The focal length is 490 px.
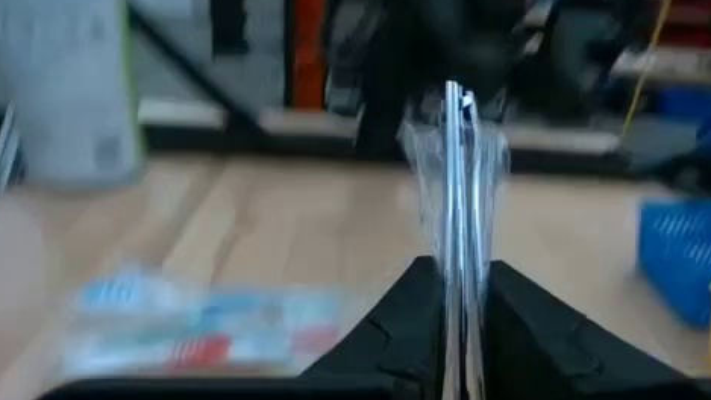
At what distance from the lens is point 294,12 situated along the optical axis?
243.8 cm

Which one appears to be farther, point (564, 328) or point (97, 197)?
point (97, 197)

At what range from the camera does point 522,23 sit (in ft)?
0.889

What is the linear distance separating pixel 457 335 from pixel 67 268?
0.373 m

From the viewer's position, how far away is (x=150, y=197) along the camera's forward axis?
1.616 feet

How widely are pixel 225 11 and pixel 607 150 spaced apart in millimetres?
3237

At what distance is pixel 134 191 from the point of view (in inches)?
19.83

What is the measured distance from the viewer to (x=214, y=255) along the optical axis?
0.409 meters

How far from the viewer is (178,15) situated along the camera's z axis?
4387mm

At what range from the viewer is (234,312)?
31.5 centimetres

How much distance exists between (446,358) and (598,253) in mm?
402

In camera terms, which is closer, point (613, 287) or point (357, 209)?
point (613, 287)

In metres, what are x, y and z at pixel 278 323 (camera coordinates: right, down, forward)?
(-0.046, 0.075, 0.306)

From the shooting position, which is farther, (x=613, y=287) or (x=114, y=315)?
(x=613, y=287)

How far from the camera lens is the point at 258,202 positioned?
0.497 metres

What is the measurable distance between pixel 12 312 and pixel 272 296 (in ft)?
0.543

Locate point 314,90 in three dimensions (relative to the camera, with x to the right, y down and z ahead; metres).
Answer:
(-0.204, -0.570, 2.577)

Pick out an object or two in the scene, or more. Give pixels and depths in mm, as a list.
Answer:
- short silver tube (460, 178): 94 mm
